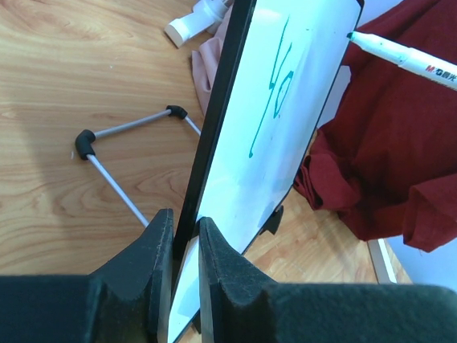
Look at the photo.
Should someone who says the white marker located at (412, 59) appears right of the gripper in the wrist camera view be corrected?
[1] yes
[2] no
[2] no
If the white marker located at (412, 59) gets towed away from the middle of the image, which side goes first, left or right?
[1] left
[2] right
[2] right
